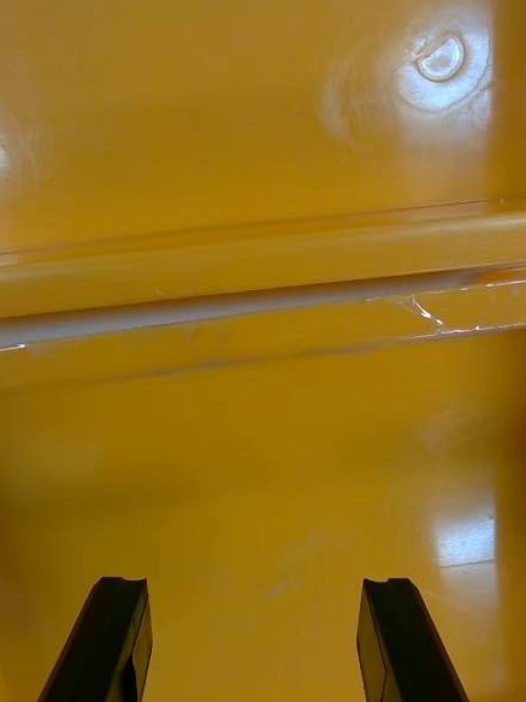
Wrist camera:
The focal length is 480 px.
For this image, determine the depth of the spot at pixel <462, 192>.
20.0 centimetres
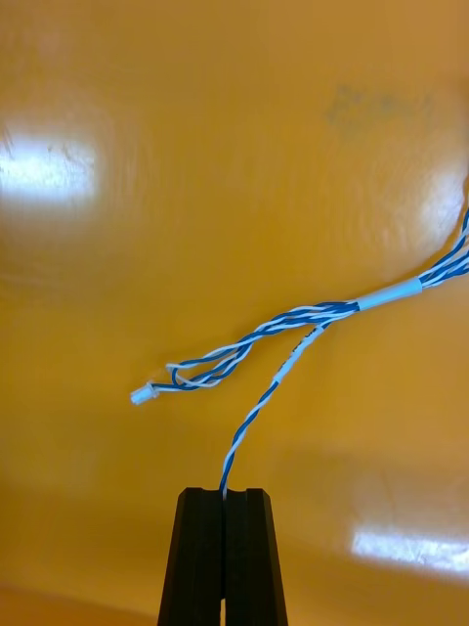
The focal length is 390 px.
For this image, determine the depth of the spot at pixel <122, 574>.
15.8 centimetres
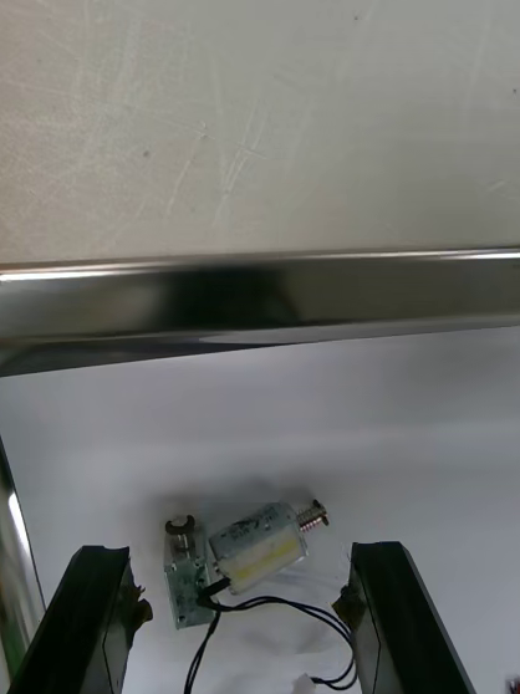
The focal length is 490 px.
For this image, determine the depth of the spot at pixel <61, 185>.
9.6 centimetres
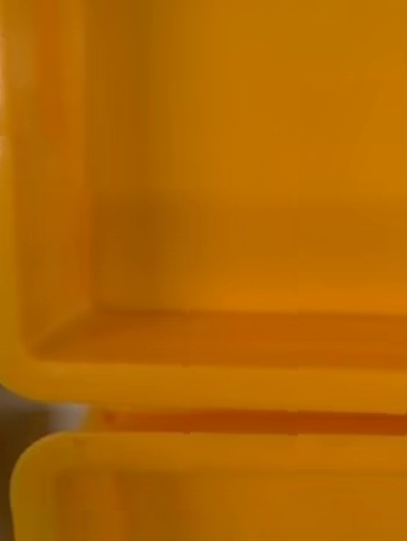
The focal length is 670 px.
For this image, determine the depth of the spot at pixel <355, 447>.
22.2 centimetres
